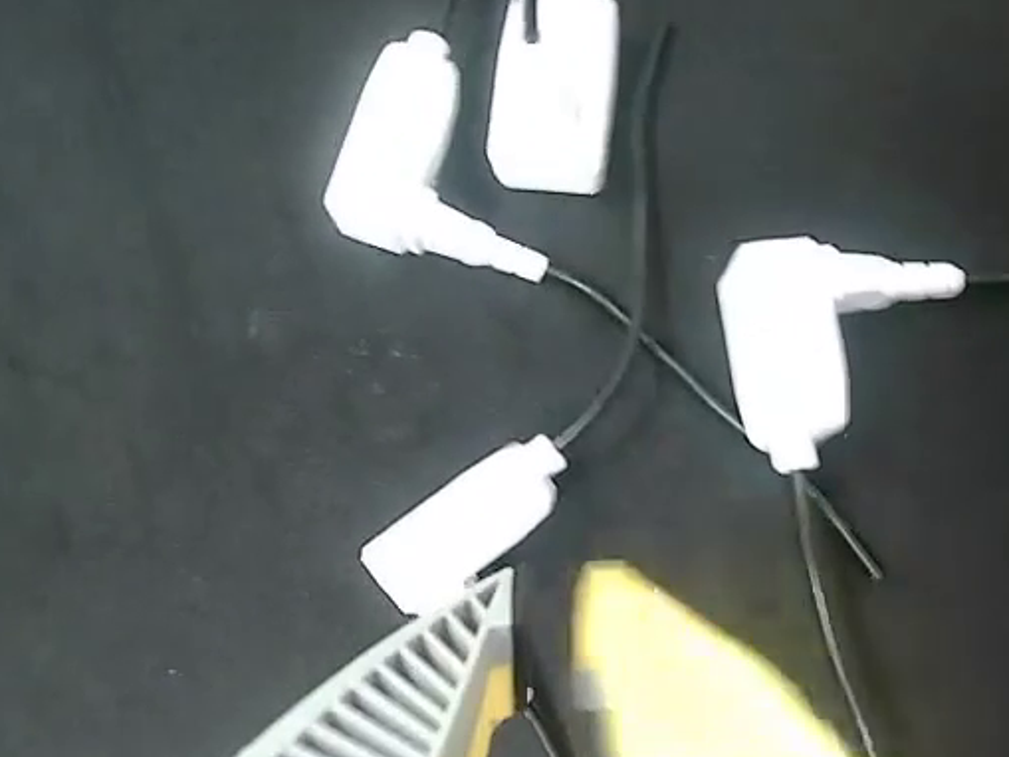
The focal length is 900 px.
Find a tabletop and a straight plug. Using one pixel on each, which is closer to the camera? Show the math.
Tabletop: at (155, 385), depth ≈ 26.5 cm
Straight plug: at (460, 524), depth ≈ 22.6 cm
Comparison: 22.6 < 26.5
Closer to the camera: straight plug
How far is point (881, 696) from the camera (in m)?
0.244
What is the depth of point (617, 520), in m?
0.252
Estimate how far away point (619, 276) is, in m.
0.254
